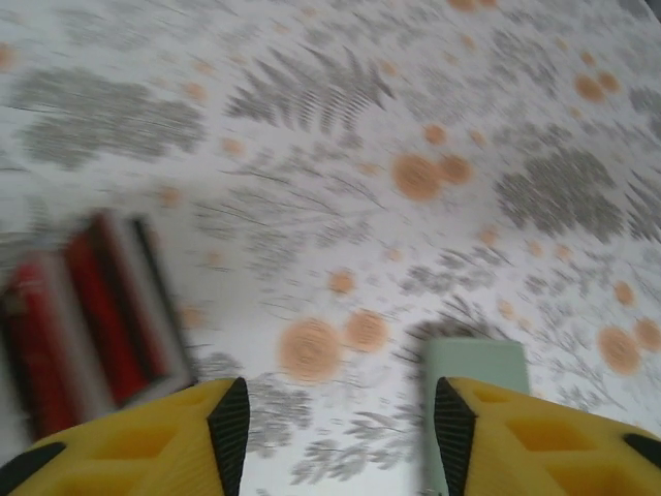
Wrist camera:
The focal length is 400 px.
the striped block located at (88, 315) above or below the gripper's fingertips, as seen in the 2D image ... above
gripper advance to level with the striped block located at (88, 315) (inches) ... 3.3
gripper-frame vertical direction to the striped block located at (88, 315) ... down
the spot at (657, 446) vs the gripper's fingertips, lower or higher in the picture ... lower
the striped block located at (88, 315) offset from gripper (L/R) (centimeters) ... 11.6 to the left
